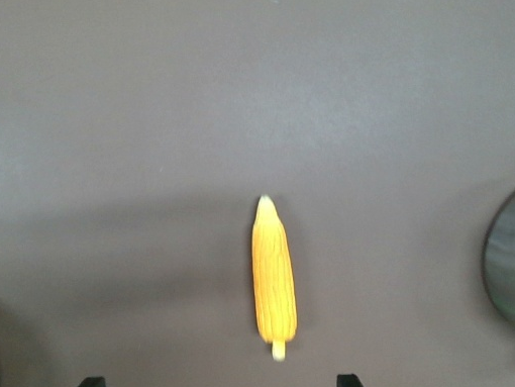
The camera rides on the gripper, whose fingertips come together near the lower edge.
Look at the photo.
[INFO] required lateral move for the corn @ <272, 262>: right
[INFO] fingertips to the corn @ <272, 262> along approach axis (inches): 12.1
